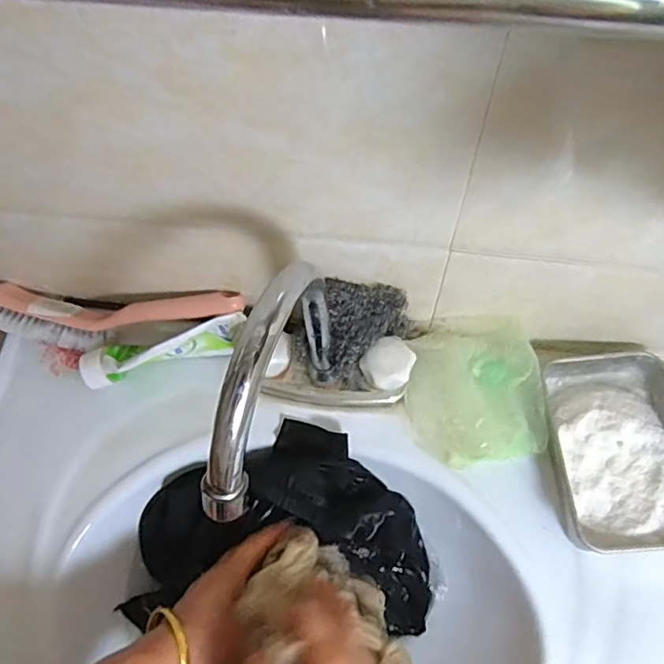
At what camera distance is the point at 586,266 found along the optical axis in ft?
1.266

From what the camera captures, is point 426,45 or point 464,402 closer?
point 426,45

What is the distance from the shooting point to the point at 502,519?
18.50 inches

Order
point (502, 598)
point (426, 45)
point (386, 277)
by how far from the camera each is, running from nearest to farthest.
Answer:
1. point (426, 45)
2. point (386, 277)
3. point (502, 598)

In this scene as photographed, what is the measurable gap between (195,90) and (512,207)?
0.186 metres

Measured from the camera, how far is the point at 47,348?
0.537m

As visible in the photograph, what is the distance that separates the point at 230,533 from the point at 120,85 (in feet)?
1.132

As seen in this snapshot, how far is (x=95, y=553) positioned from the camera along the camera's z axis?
19.11 inches

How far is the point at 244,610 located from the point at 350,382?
0.188 meters

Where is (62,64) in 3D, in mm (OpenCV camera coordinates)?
(-126, -126, 276)

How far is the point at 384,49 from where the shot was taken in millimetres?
248

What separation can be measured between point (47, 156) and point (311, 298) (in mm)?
180

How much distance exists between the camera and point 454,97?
0.269 metres

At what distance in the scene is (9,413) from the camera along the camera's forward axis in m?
0.518

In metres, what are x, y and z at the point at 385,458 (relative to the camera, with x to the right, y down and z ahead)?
(0.045, 0.108, 0.500)

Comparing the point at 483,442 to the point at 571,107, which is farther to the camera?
the point at 483,442

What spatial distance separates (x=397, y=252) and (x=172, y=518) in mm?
294

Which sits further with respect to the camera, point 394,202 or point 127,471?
point 127,471

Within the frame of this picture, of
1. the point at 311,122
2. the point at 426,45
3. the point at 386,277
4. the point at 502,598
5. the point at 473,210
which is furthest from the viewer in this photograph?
the point at 502,598

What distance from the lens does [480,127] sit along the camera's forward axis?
0.286 metres

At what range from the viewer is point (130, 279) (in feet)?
1.649

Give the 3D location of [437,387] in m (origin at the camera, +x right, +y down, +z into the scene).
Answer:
(0.089, 0.047, 0.496)

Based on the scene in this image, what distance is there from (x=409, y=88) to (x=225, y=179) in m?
0.131
